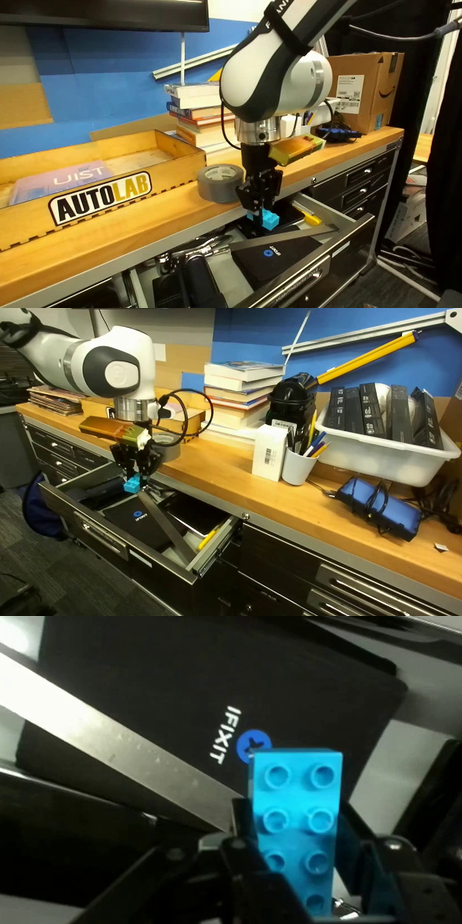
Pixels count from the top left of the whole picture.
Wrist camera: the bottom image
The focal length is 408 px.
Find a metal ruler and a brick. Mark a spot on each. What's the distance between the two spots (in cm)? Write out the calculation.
Metal ruler: at (111, 745), depth ≈ 25.1 cm
Brick: at (298, 790), depth ≈ 15.3 cm
Gap across the image ≈ 10.1 cm
Depth gap = 25.1 - 15.3 = 9.8 cm
Straight-line distance = sqrt(gap across the image^2 + depth gap^2) = sqrt(10.1^2 + 9.8^2) = 14.1 cm
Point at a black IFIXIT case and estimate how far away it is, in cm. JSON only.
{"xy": [172, 678], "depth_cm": 24.3}
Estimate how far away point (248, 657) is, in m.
0.241
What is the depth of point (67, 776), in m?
0.259
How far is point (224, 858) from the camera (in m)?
0.123
